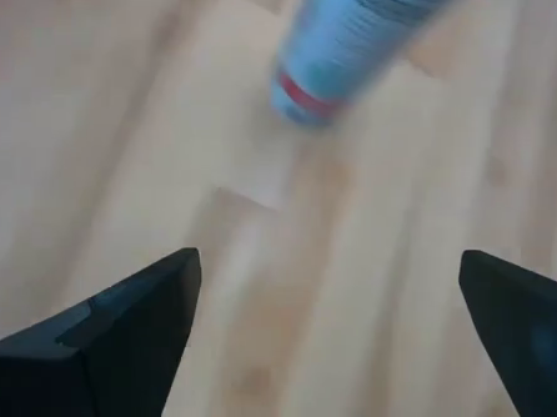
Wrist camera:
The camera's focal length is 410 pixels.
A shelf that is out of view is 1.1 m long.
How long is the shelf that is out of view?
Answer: The shelf is 1.1 m long.
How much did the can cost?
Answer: Can't tell from the photo.
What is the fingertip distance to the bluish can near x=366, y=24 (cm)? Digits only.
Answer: 10.4
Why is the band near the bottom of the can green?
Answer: The band near the bottom of the can is red, not green.
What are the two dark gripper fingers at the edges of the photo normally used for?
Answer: Gripping and picking up objects.
